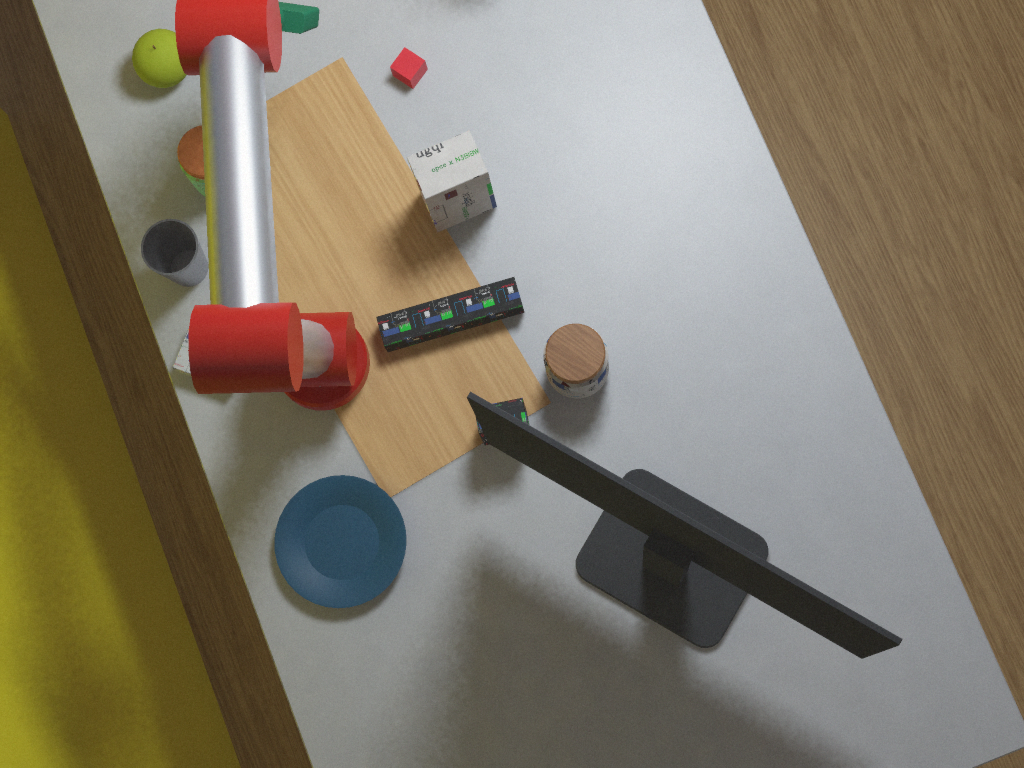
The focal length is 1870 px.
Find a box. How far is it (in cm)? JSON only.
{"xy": [450, 314], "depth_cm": 253.3}
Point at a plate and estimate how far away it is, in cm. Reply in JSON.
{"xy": [340, 541], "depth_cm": 252.1}
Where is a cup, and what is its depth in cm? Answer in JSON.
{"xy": [174, 252], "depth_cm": 260.4}
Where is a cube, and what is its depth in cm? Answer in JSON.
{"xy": [408, 68], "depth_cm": 261.1}
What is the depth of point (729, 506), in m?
2.50
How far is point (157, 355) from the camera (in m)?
3.42
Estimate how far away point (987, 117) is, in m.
3.40
